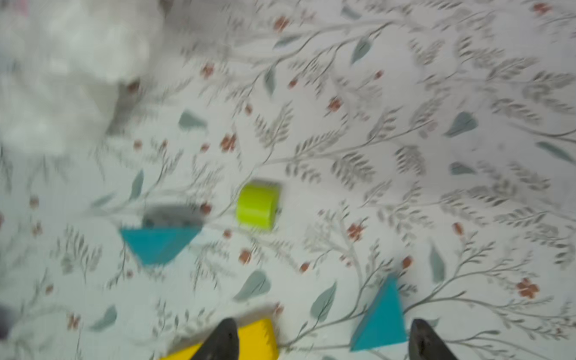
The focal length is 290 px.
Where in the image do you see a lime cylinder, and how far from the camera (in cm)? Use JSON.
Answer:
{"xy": [257, 205], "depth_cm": 24.6}

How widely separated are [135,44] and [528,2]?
35.8 cm

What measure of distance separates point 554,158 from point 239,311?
0.965 feet

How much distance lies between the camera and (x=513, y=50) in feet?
0.816

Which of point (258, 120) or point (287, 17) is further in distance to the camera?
point (287, 17)

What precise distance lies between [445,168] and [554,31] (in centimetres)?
17.2

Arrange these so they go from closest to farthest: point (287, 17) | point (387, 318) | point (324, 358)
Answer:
point (387, 318)
point (324, 358)
point (287, 17)

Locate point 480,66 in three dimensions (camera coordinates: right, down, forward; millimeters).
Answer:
(185, -102, 252)

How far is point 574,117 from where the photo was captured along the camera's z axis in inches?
8.82

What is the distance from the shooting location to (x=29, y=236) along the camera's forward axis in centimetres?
30.8

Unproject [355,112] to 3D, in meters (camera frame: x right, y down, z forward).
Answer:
(0.066, -0.060, 0.268)

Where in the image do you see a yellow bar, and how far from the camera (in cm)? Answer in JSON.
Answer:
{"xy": [259, 346], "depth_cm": 22.4}

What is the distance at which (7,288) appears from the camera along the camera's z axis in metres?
0.300

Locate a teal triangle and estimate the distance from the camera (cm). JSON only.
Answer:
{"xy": [381, 319], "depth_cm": 19.8}

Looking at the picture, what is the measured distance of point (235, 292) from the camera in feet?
0.828

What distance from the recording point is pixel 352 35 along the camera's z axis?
287mm

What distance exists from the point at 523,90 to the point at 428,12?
0.117 m

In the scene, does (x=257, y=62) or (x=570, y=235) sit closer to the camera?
(x=570, y=235)

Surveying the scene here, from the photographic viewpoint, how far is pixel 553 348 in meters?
0.193

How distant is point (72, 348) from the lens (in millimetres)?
273
